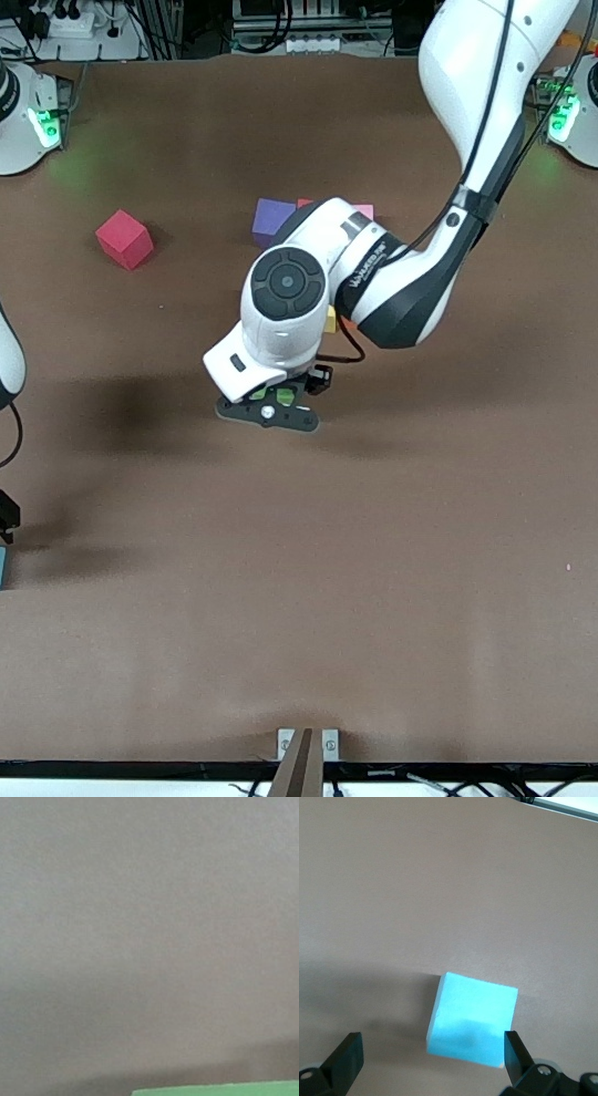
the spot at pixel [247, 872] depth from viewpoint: 23.5cm
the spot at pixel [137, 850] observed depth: 23.9cm
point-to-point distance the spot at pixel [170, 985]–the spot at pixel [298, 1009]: 5.9cm
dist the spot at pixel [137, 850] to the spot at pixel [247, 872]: 4.8cm
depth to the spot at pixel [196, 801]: 23.5cm
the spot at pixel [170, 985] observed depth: 24.2cm
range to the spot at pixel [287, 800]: 23.1cm
